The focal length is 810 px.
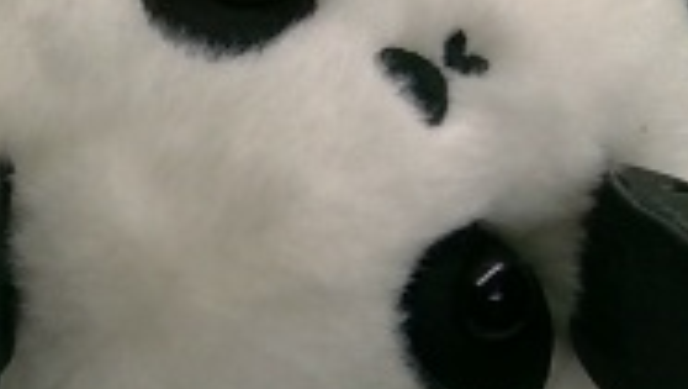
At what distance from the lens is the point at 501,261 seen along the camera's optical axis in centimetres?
9.2

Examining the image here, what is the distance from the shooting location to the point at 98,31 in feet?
0.28

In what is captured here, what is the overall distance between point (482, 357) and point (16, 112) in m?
0.06

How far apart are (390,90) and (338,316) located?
0.080 feet

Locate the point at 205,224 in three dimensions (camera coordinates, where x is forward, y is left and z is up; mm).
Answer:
(84, 15, -3)

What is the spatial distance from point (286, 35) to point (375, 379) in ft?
0.12

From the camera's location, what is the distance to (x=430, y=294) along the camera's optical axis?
8.8 cm

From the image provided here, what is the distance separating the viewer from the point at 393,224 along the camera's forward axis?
8.5 centimetres

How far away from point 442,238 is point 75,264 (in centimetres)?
4.0

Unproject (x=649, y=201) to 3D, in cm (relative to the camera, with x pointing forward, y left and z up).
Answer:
(8.6, -3.0, -0.1)

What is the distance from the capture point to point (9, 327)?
0.278ft

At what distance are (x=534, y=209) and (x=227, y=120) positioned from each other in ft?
0.12

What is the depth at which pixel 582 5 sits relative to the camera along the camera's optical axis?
0.301 feet

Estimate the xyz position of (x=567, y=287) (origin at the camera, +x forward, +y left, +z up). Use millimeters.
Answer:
(95, -25, -10)

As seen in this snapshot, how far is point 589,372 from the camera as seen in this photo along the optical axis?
3.72 inches

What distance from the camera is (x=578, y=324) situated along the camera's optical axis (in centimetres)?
9.5

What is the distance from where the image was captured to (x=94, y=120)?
85mm

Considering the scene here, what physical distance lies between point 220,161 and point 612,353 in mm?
46
